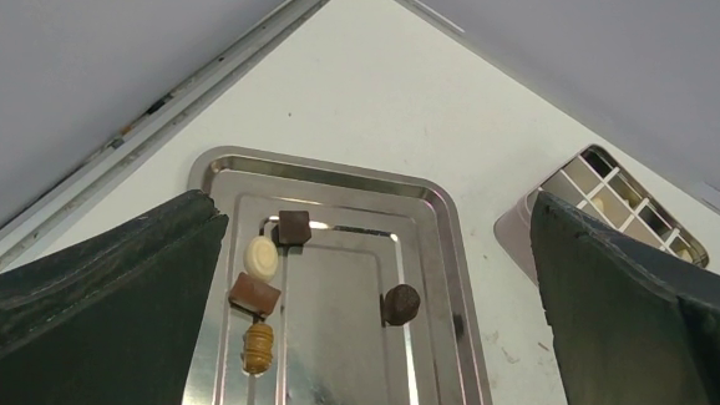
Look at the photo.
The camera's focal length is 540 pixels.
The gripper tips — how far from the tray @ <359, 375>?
around 32.0 centimetres
